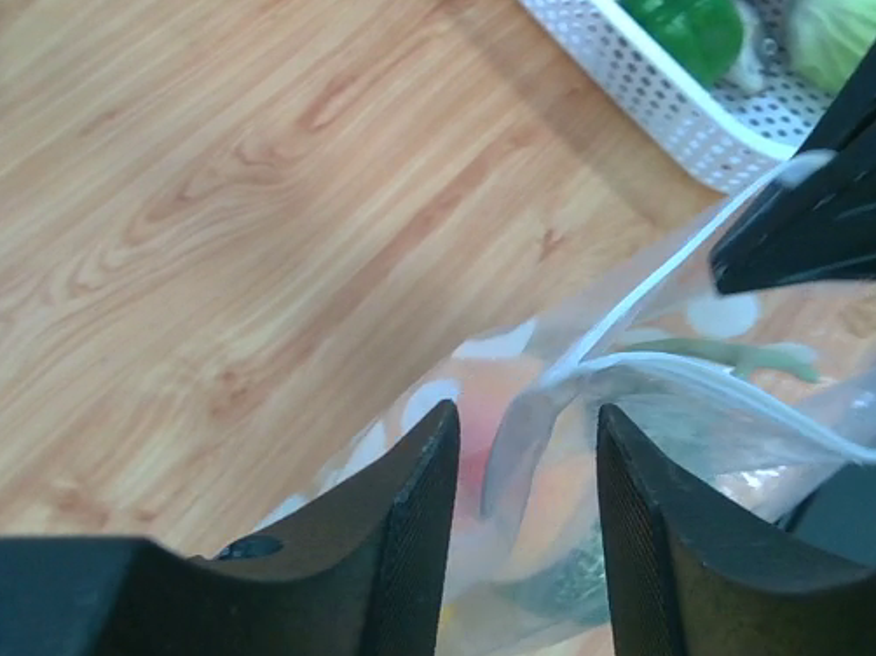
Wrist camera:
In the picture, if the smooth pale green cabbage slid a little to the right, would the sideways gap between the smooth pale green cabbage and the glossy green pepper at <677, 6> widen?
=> Yes.
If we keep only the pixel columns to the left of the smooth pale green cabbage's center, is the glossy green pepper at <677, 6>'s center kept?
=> Yes.
